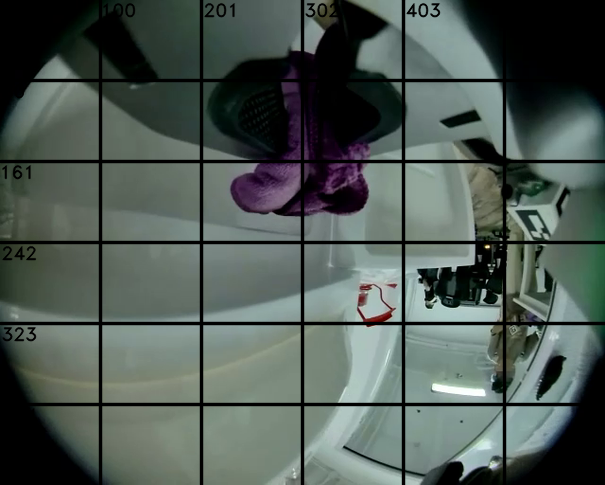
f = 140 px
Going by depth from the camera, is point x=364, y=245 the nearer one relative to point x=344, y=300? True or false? false
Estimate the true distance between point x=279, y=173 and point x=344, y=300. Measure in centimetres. 9.6 cm
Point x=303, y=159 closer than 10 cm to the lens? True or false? true
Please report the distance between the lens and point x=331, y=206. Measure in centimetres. 9.2 cm
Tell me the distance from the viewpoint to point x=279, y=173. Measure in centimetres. 8.1 cm
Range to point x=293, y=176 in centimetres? 8.1 cm
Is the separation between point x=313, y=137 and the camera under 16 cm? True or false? true
